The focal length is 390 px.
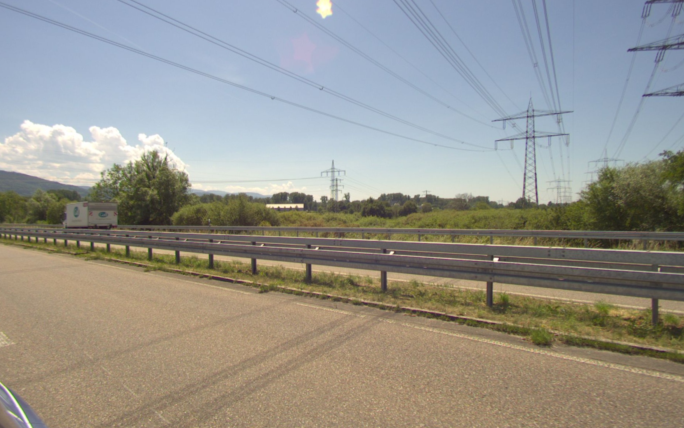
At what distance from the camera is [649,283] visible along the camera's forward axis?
4761mm

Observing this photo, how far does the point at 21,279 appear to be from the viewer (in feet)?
31.4

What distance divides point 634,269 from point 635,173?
29.7m

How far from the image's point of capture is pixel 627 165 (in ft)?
104

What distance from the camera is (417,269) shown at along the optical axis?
6572 mm

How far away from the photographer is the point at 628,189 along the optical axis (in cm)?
2923

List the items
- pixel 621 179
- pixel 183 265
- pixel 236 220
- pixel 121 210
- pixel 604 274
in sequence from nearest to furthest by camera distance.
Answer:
pixel 604 274
pixel 183 265
pixel 621 179
pixel 121 210
pixel 236 220

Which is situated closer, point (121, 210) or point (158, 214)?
point (121, 210)

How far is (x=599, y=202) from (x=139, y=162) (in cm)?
6303

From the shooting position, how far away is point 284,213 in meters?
61.0

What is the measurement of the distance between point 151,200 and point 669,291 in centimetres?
6332

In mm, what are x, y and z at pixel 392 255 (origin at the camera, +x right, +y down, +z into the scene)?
(879, 712, 6873)

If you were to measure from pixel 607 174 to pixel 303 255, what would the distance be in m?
32.3

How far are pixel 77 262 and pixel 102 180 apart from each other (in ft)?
218

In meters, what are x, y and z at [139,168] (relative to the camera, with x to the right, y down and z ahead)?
(-33.34, -7.22, 62.21)

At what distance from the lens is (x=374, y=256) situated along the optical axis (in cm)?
711

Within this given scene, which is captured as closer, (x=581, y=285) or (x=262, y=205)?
(x=581, y=285)

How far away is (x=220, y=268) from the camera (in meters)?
11.1

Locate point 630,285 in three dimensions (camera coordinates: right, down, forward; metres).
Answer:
(3.47, 0.85, 4.85)

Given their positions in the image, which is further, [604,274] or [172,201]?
[172,201]

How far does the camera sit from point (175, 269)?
35.2 feet

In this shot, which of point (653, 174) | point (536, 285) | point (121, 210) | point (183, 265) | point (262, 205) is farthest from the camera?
point (262, 205)

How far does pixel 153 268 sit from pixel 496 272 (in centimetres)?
927
